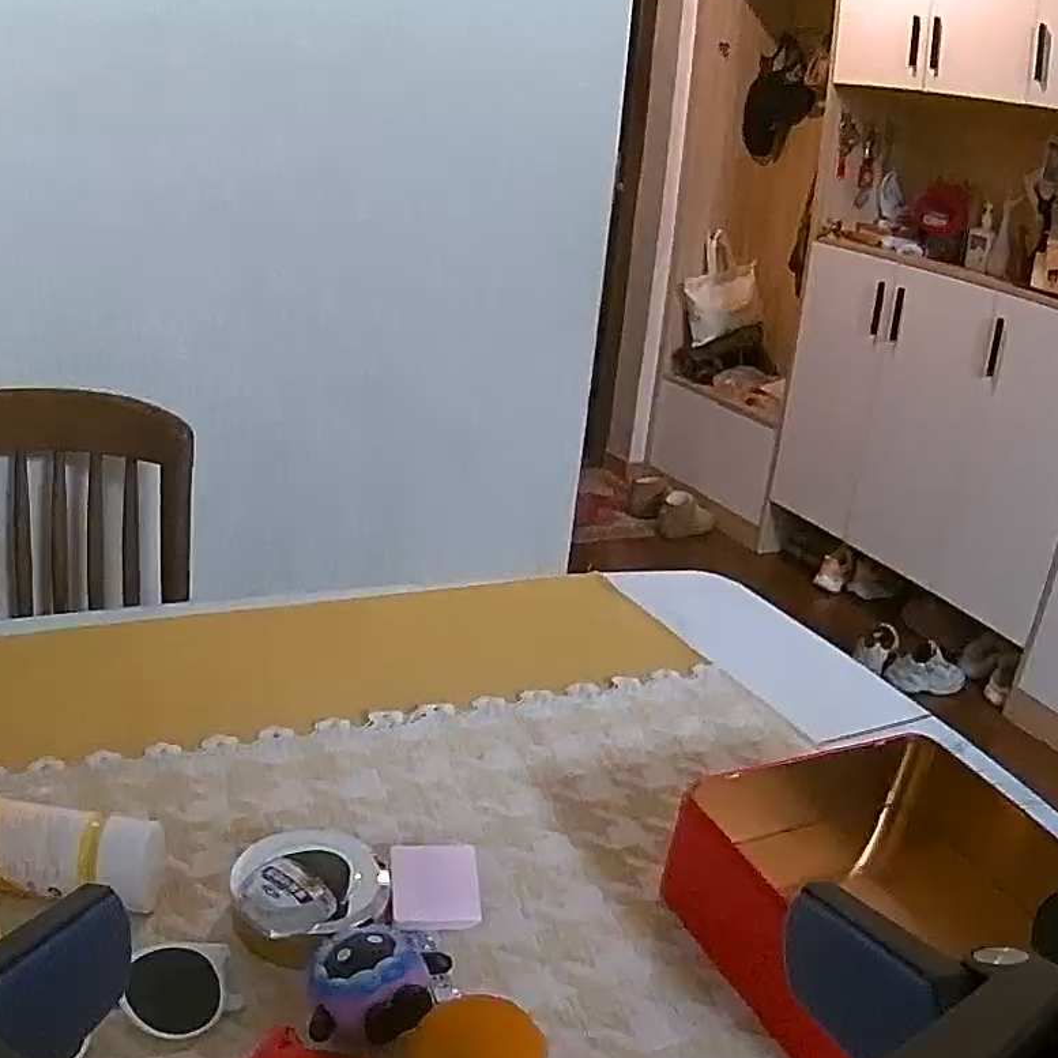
Prompt: If this photo were cut into a left photo and a right photo, which one, left or right, would the purple plush toy mostly be missing from?
Response: right

Prompt: Ignoring the half of the frame that the purple plush toy is in, which half remains to look at, right or left?
Response: right

